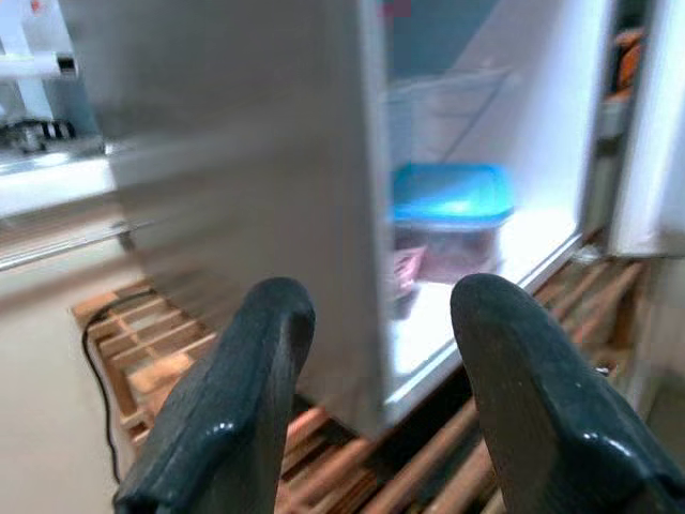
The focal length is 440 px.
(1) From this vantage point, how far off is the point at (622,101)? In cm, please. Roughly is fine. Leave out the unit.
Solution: 44
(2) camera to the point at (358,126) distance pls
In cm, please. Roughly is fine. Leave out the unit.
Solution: 21
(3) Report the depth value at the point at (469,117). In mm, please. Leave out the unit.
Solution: 546
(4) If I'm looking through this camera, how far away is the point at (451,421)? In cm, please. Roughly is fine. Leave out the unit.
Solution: 33
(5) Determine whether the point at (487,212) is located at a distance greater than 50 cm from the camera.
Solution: no
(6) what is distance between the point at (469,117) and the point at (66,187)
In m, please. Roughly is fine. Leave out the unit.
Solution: 0.48
